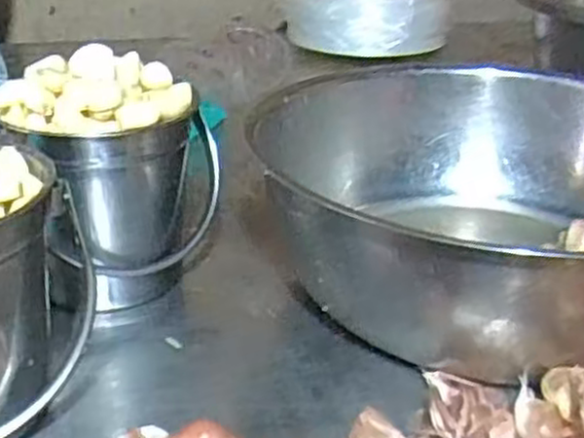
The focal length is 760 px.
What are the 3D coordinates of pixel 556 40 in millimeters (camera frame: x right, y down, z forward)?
(263, -178, 762)

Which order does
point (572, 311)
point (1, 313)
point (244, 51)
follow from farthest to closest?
1. point (244, 51)
2. point (572, 311)
3. point (1, 313)

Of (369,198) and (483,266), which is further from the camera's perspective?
(369,198)

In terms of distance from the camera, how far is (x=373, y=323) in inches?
18.45

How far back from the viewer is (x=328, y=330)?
48.8cm

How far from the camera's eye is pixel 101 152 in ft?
1.574

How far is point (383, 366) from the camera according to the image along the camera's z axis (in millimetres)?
466

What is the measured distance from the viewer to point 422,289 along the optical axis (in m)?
0.446

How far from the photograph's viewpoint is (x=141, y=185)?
0.498 m

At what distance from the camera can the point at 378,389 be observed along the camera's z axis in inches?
17.70

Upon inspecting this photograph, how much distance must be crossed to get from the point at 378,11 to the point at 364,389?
0.683 meters

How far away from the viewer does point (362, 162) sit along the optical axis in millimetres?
558

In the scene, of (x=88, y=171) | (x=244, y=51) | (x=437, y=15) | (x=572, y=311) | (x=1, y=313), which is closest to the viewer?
(x=1, y=313)

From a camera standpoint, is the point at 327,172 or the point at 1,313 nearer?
the point at 1,313

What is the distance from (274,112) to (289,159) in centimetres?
3.9

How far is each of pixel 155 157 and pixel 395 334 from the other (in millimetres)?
191

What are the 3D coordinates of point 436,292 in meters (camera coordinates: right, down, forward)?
(0.083, 0.042, 0.443)

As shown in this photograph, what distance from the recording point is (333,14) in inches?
41.69

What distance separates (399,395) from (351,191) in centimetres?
15.8

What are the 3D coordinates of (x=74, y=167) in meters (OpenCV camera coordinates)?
(-0.139, -0.033, 0.481)

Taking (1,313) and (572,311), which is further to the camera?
(572,311)

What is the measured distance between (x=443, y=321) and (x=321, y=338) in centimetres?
8.1
